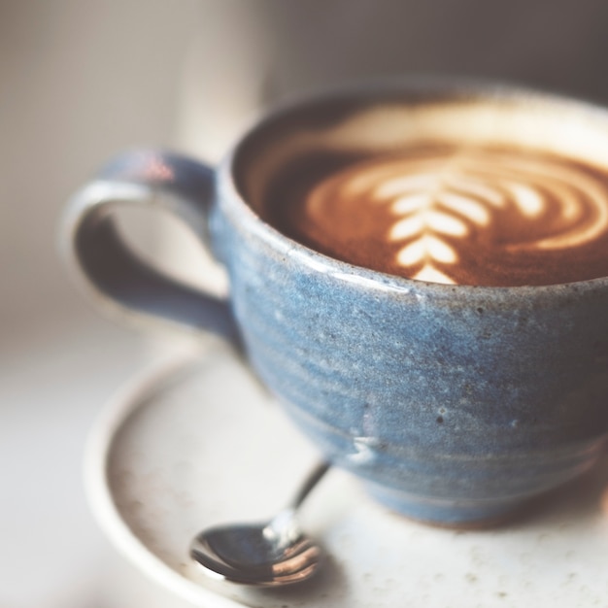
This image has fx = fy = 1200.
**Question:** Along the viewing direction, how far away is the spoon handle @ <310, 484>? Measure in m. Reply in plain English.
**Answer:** Seen from the camera, the spoon handle @ <310, 484> lies at a depth of 0.278m.

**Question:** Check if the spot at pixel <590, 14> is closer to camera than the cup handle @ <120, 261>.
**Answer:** No

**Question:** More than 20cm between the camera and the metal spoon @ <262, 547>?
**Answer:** Yes

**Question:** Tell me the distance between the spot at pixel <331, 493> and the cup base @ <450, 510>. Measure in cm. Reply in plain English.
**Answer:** A string stretched from the spot at pixel <331, 493> to the cup base @ <450, 510> would measure 3.0cm.

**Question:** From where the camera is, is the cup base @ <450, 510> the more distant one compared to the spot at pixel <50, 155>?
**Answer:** No

